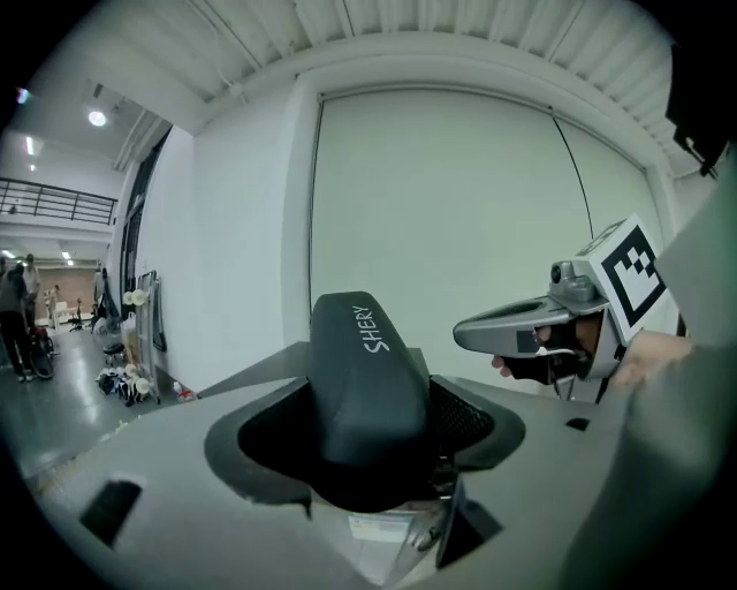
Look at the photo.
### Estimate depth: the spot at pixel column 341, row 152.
84.9 cm.

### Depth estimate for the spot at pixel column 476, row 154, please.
72.7 cm.

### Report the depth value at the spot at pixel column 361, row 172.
83.6 cm.

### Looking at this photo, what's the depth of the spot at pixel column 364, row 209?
84.0 cm.

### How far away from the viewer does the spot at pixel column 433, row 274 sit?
79.9 cm.

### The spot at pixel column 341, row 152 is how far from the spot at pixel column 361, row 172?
20.3 cm.

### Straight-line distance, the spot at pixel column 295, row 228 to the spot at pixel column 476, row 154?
105.8 cm.

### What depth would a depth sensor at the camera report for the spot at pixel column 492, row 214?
73.5 cm.

